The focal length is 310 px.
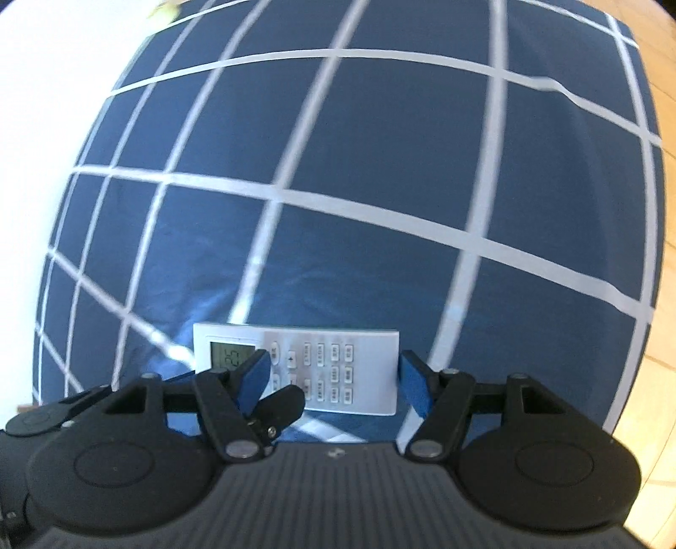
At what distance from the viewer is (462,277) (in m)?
0.188

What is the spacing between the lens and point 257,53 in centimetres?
27.3

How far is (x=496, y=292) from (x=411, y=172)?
9.9 centimetres

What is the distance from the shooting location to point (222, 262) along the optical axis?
0.810ft

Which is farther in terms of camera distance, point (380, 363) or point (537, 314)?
point (537, 314)

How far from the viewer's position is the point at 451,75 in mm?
202

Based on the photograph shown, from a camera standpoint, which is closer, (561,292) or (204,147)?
(561,292)

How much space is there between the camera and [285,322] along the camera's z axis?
22.2 cm

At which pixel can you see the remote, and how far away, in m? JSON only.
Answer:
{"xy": [338, 368], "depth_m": 0.134}

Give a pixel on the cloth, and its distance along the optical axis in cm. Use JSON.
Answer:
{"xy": [380, 169], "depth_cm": 21.3}

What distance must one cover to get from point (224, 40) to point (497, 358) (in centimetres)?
45.5

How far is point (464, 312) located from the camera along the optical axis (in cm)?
18.5

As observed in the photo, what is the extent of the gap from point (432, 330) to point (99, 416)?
0.180 m

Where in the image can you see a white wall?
(51,106)

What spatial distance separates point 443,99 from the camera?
20.2 cm

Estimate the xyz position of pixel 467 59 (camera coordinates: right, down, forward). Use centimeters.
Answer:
(11.2, -18.7, 19.8)

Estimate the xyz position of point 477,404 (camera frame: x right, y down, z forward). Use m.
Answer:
(0.041, 0.036, 0.080)

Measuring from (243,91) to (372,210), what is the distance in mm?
196

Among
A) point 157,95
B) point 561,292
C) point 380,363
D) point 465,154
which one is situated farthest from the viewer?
point 157,95

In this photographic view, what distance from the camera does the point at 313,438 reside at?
0.667 feet
